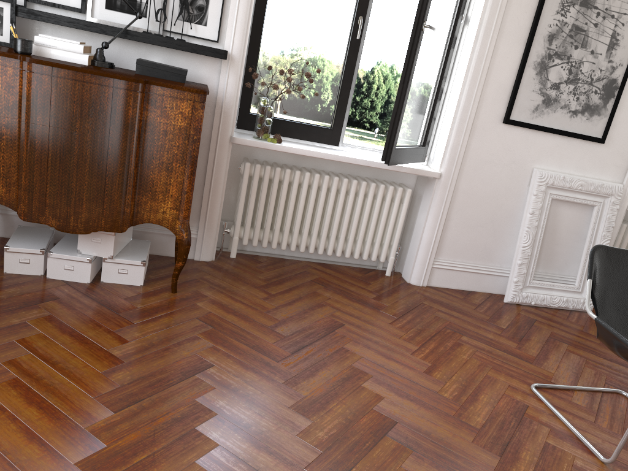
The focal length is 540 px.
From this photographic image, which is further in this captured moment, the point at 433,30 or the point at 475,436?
the point at 433,30

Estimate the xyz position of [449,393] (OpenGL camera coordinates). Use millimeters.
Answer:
(701, -753, -2805)

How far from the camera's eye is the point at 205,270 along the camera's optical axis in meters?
3.72

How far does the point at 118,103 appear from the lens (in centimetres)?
279

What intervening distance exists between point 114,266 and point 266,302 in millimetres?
934

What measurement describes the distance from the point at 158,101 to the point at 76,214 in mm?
756

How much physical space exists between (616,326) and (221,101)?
265cm

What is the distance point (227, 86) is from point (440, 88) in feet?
5.18

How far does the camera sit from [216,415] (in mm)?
2269

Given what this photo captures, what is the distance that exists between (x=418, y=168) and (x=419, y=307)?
100 centimetres

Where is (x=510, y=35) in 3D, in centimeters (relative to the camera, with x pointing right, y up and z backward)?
(137, 147, -379)

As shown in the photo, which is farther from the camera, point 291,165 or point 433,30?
point 291,165

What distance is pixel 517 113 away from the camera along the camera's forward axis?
3.98 metres

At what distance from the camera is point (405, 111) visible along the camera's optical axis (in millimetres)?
3619

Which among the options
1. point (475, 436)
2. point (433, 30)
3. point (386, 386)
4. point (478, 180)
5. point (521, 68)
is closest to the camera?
point (475, 436)

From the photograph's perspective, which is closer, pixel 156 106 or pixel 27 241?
pixel 156 106

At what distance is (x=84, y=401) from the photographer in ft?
7.13

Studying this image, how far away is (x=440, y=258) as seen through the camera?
14.0ft

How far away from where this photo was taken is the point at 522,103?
3.96m

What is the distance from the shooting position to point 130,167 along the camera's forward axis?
2.92 m

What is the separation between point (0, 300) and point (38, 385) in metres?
0.81

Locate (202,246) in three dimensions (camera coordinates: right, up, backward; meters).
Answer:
(-0.79, 0.00, -3.83)

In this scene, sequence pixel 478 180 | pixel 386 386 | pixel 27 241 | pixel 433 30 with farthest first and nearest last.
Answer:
pixel 478 180 → pixel 433 30 → pixel 27 241 → pixel 386 386
